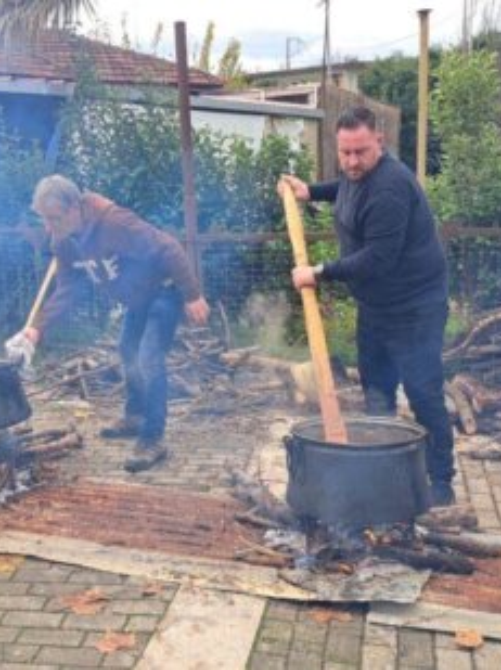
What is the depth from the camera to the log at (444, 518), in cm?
432.8
